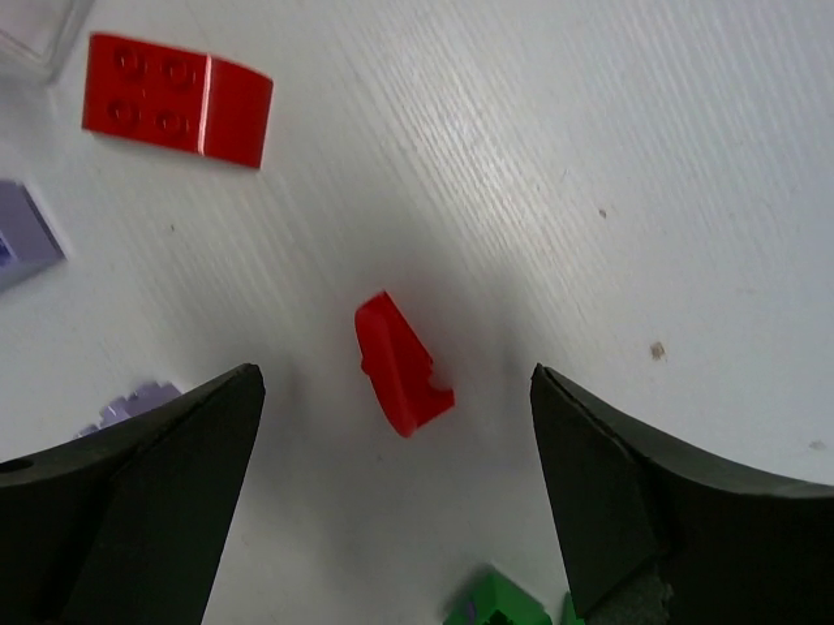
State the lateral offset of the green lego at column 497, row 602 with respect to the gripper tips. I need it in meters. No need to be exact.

0.04 to the right

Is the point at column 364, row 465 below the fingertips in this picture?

yes

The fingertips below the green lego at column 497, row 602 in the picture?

no

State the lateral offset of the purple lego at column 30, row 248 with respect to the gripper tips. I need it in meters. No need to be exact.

0.13 to the left

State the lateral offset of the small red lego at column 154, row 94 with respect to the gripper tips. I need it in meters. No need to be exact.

0.08 to the left

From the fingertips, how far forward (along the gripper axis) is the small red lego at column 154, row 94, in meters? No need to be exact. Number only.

0.08

